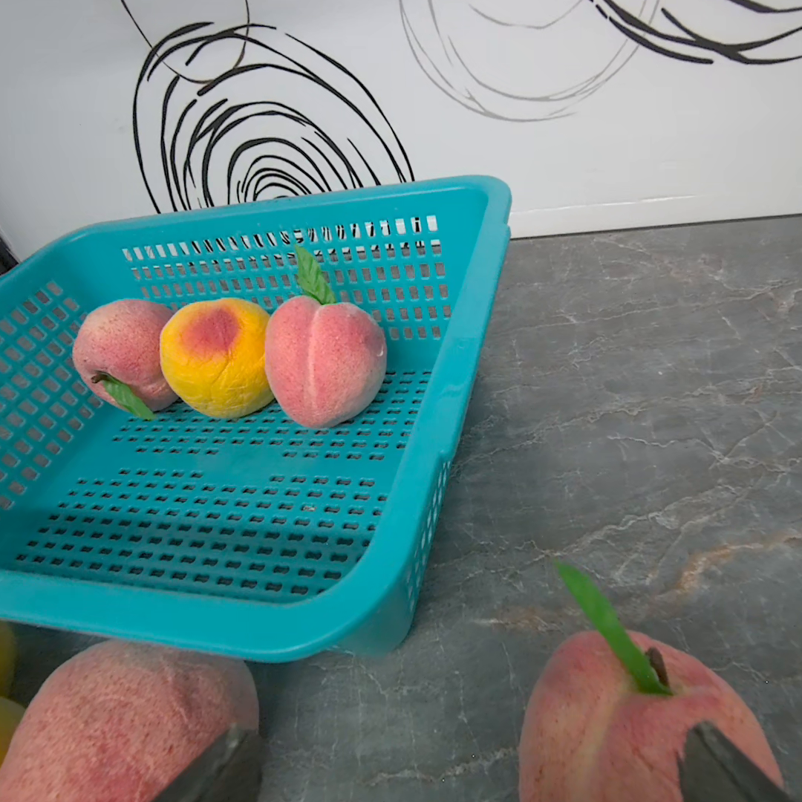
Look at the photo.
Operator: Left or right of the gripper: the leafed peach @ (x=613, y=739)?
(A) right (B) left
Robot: A
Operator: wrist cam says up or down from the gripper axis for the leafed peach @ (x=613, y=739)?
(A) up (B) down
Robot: B
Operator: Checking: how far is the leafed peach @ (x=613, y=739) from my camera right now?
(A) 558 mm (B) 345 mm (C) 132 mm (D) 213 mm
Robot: C
